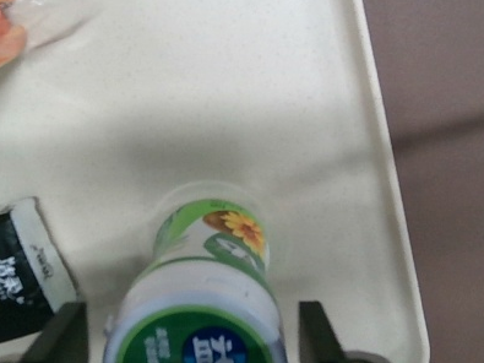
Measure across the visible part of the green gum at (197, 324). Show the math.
Actual size ≈ 5.0 cm
Opposite edges: (107, 338), (279, 313)
Apparent size = √((279 − 107)² + (338 − 313)²) = 174 px
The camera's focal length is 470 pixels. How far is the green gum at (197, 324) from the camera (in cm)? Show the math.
Distance from the camera = focal length × actual size ÷ apparent size = 470 × 5.0 ÷ 174 = 13.5 cm
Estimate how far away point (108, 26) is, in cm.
19.4
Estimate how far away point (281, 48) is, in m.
0.193
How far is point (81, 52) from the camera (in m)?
0.197
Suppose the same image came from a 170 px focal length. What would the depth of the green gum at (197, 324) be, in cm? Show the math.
Distance from the camera = focal length × actual size ÷ apparent size = 170 × 5.0 ÷ 174 = 4.9 cm
